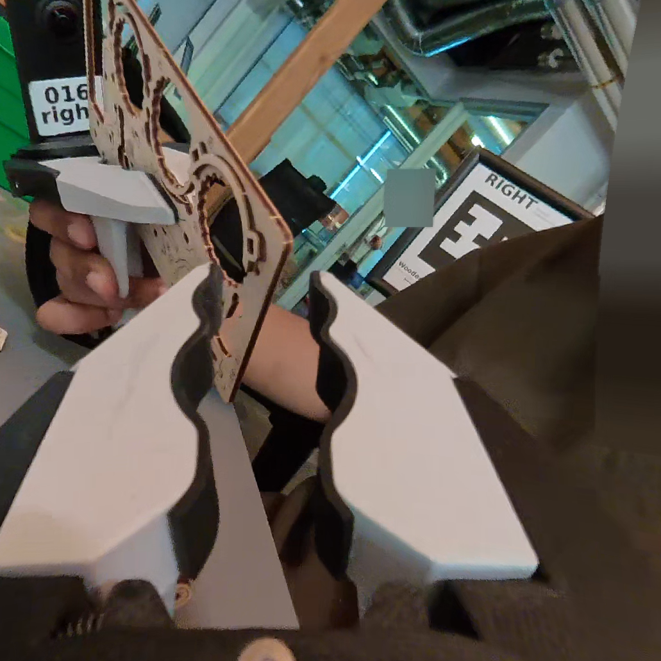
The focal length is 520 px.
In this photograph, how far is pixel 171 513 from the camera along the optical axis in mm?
68

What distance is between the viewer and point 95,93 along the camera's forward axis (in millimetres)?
227

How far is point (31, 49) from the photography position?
0.804ft

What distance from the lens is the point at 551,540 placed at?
0.070 m

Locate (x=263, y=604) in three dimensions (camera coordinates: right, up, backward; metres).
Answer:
(-0.036, -0.140, -0.264)

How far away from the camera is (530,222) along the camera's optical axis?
90.7cm

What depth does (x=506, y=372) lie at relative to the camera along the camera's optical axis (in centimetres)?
36.1

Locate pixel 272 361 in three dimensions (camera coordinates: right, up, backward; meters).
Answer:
(-0.052, -0.027, -0.431)

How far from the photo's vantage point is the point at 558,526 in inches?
2.85

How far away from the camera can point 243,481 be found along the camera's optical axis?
0.350 m

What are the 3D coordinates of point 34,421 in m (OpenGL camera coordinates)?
(-0.048, -0.015, -0.079)

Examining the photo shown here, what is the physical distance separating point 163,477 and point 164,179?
0.134m

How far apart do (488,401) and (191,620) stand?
0.189 meters

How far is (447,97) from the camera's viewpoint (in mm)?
4302
